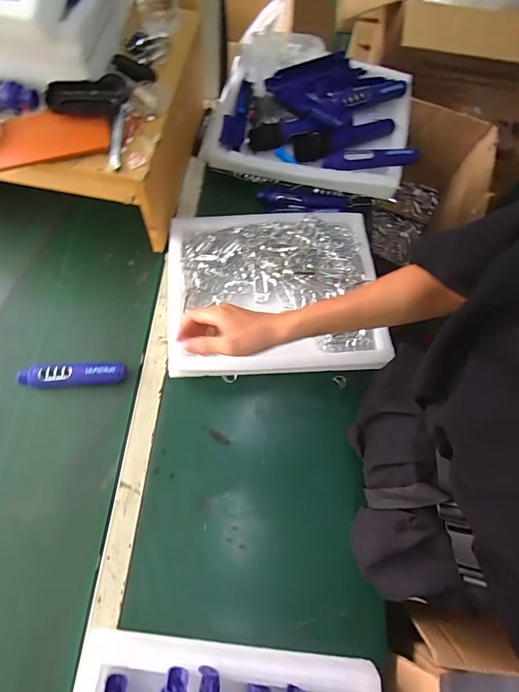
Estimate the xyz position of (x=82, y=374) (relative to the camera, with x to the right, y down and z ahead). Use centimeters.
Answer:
(-28.8, 4.0, 61.4)

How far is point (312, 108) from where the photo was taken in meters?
0.692

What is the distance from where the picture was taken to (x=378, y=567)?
21.88 inches

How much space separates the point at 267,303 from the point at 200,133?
0.424m

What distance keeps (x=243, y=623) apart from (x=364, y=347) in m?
0.420

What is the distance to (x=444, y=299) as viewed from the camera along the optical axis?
0.476 metres

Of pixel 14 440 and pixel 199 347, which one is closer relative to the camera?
pixel 199 347

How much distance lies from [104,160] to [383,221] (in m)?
0.983

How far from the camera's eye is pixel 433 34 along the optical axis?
107.5 centimetres

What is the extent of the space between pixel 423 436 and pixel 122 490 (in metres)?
0.417

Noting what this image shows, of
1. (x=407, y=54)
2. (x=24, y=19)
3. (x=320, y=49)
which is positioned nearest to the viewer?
(x=24, y=19)

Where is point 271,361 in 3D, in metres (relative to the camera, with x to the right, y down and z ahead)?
(0.014, 0.017, 0.614)

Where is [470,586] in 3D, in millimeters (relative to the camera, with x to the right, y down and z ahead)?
(214, 241, 462)

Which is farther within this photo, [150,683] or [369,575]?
[369,575]

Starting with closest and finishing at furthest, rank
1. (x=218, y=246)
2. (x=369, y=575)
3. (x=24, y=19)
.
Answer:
(x=24, y=19) → (x=369, y=575) → (x=218, y=246)

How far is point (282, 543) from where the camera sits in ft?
1.964

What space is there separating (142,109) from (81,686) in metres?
0.748

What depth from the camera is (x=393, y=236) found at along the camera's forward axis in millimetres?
1251

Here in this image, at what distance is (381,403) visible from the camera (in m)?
0.547

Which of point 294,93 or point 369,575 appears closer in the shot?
point 369,575

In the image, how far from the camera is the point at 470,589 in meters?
0.464

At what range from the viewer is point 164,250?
69.6cm

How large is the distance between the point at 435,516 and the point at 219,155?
634 mm
